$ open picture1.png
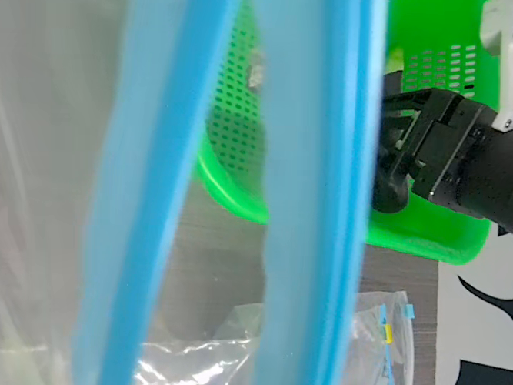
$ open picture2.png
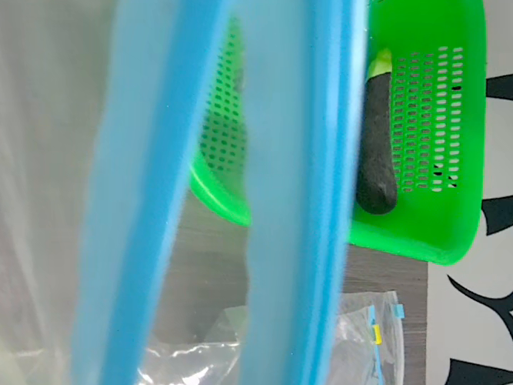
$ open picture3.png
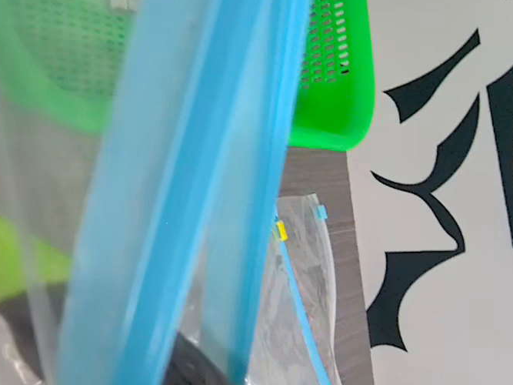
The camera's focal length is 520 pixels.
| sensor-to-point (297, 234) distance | 54 cm. |
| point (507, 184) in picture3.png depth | 64 cm. |
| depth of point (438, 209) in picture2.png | 55 cm. |
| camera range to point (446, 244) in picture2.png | 52 cm. |
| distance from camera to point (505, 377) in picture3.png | 65 cm. |
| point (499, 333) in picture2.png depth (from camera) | 72 cm. |
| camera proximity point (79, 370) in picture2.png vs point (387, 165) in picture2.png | Point (79, 370) in picture2.png. |
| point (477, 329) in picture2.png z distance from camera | 73 cm. |
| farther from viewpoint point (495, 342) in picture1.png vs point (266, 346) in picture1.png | Point (495, 342) in picture1.png. |
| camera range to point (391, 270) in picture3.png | 71 cm. |
